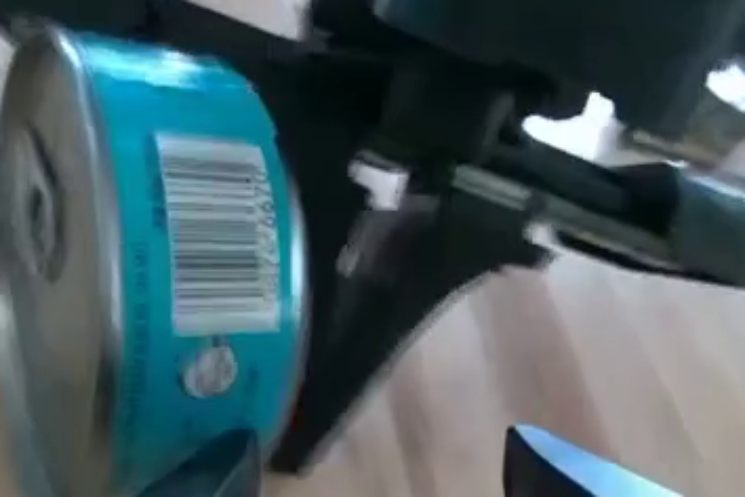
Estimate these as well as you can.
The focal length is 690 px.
The gripper needs to line up with the tin located at <135, 274>; what side-to-side move does that take? Answer in mm. 37 millimetres left.
